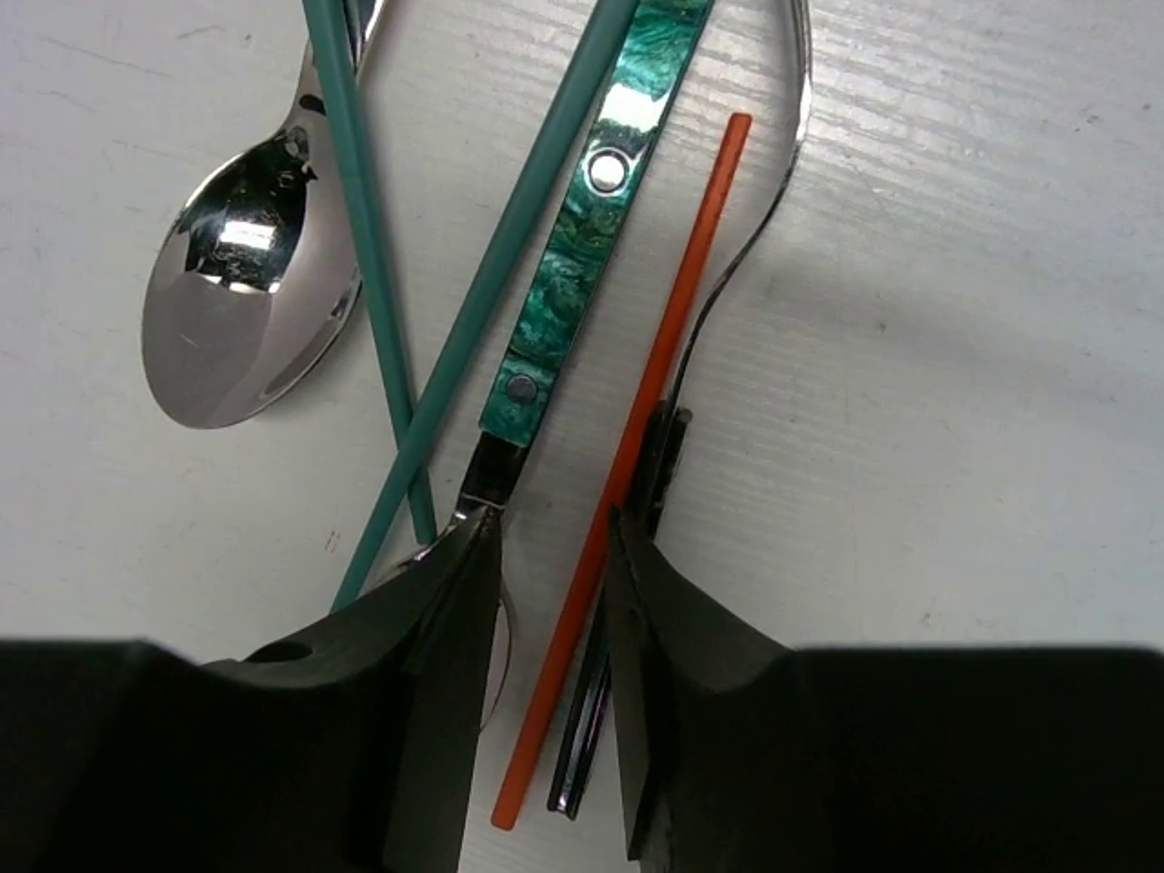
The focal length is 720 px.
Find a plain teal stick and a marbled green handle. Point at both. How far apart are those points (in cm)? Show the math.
Plain teal stick: pixel (353, 153), depth ≈ 13.9 cm
Marbled green handle: pixel (664, 31), depth ≈ 12.8 cm
Gap in the image plane ≈ 6.2 cm
Depth gap = 13.9 - 12.8 = 1.1 cm
Total distance = sqrt(gap in the image plane^2 + depth gap^2) = sqrt(6.2^2 + 1.1^2) = 6.3 cm
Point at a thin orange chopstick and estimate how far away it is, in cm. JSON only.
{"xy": [588, 573], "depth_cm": 17.1}
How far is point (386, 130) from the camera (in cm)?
14.7
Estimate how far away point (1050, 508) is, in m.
0.153
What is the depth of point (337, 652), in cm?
7.6
